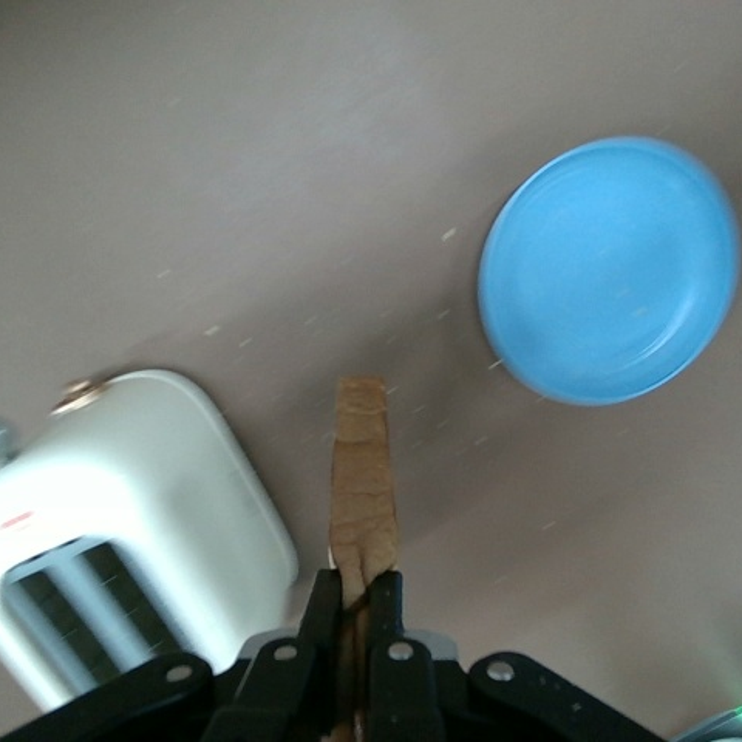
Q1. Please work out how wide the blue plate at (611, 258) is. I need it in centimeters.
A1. About 20.8 centimeters across.

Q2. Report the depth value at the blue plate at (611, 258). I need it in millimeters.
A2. 468 millimeters.

